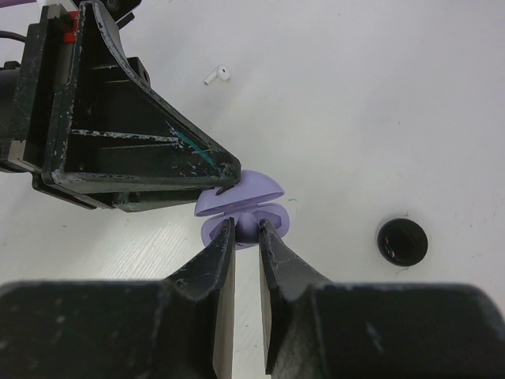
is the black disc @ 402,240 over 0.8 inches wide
Yes
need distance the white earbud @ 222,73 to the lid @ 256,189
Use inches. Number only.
9.9
